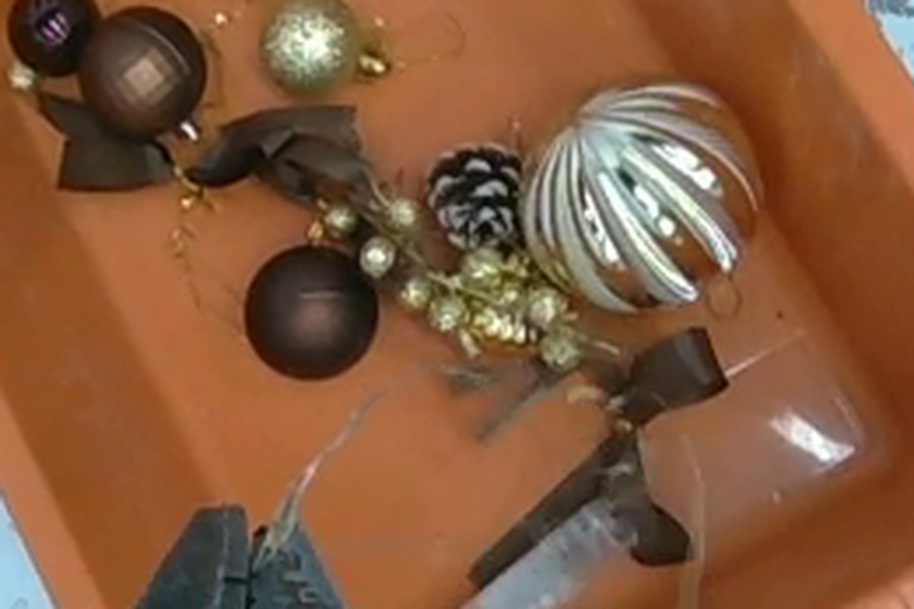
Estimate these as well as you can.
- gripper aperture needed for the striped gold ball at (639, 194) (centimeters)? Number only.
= 7.0
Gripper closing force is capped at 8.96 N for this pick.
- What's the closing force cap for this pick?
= 8.96 N
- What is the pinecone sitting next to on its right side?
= The pinecone is next to the large silver and gold striped ball.
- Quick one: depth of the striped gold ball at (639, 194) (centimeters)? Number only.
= 41.2
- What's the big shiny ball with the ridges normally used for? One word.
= Decoration
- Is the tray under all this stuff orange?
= Yes, it's orange.
